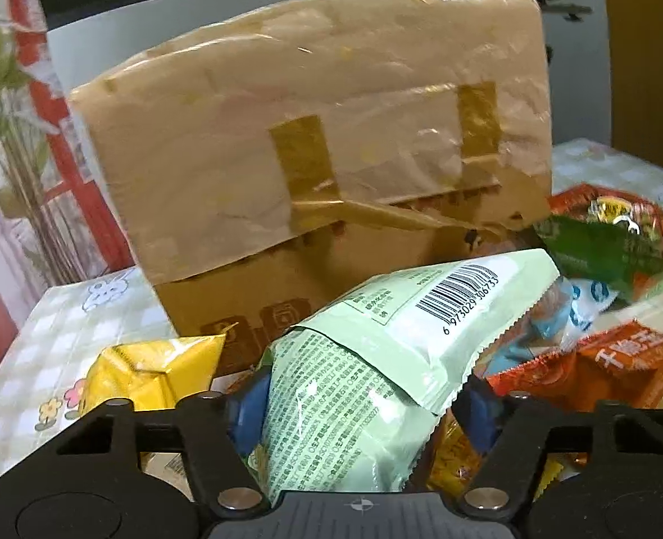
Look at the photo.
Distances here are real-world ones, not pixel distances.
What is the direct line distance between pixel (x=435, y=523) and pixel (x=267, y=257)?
About 22.2 centimetres.
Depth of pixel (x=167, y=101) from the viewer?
About 20.4 centimetres.
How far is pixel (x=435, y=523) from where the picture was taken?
About 5.3 centimetres.
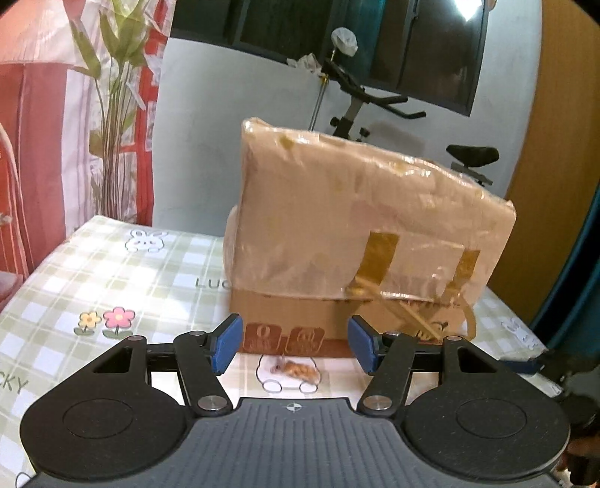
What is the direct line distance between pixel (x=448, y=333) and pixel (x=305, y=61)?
About 166.6 centimetres.
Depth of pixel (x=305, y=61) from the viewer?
About 140.1 centimetres.
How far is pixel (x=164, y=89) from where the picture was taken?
About 86.4 centimetres.
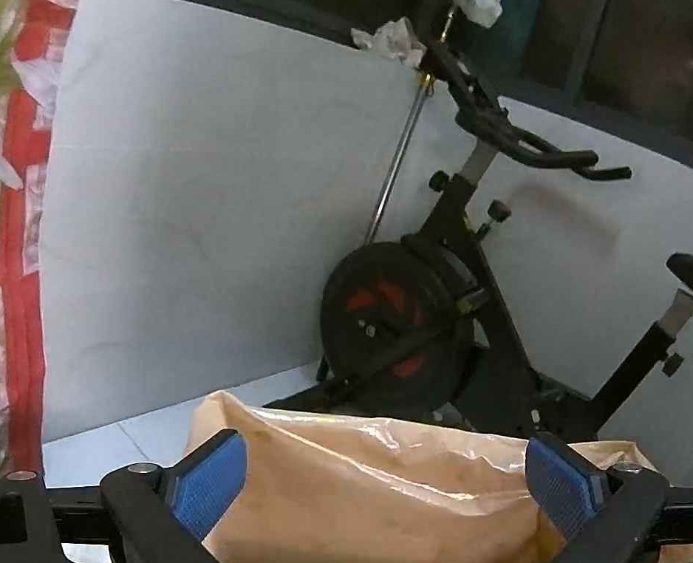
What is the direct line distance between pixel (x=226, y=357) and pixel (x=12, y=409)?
About 85.6 centimetres.
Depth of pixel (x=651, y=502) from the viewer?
About 7.8 centimetres.
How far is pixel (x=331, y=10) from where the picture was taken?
About 142.2 centimetres.
